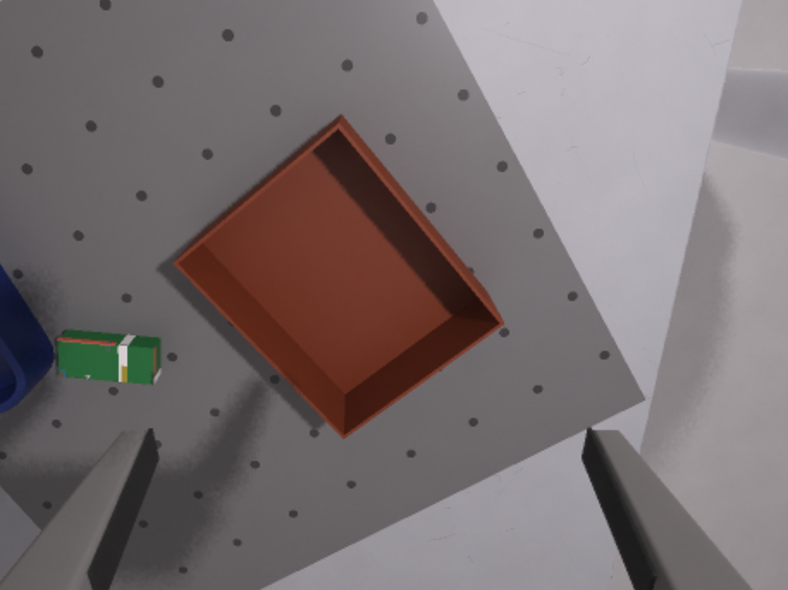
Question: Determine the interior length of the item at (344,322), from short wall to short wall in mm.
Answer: 127

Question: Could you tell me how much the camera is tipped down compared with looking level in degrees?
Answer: 68

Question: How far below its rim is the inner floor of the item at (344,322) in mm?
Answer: 42

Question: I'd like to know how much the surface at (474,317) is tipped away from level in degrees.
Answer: 90

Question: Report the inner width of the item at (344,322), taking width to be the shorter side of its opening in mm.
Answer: 103

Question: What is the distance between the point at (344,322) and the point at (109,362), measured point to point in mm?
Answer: 136

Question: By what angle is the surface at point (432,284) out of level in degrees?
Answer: 0

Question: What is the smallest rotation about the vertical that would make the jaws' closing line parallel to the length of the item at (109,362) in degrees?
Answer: 6

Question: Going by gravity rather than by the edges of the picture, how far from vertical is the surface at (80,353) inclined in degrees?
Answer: 90

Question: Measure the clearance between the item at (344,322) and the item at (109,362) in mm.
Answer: 58

